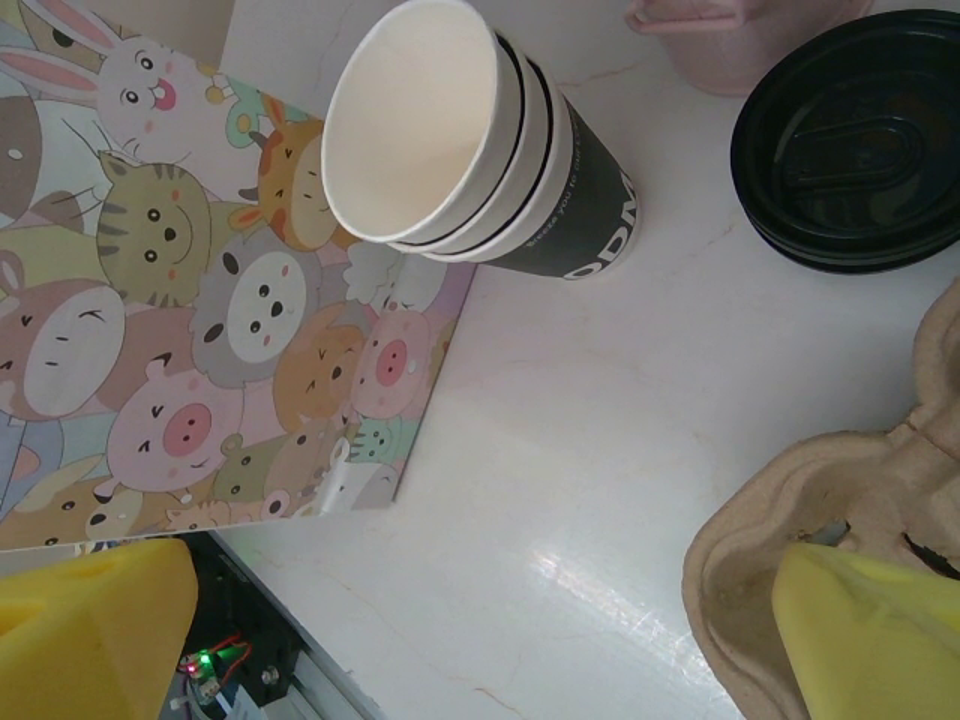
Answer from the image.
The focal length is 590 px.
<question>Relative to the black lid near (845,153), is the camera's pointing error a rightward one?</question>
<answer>No.</answer>
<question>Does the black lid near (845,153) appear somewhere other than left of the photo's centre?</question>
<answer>Yes.</answer>
